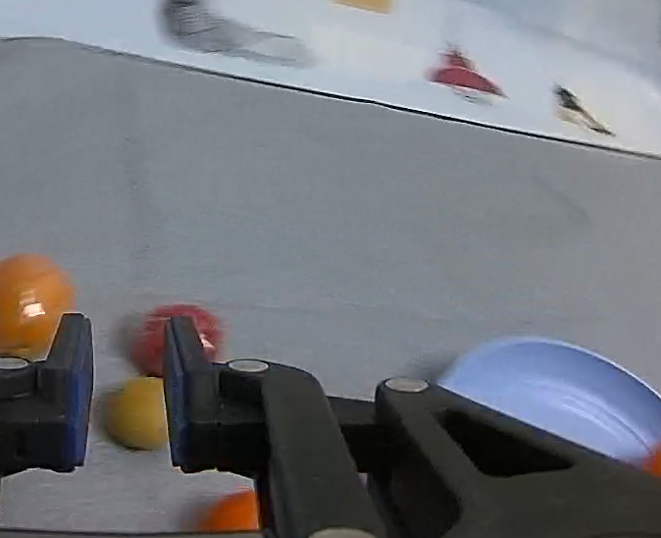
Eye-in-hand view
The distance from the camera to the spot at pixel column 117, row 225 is 341 millimeters.
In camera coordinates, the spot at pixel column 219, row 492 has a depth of 263 millimeters.
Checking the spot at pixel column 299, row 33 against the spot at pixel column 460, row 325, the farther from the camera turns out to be the spot at pixel column 299, row 33.
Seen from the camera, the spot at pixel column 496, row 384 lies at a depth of 351 millimeters.
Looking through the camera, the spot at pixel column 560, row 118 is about 677 millimeters away.
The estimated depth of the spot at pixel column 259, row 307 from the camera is 344 millimeters.
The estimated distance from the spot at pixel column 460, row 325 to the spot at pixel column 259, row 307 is 120 millimeters.
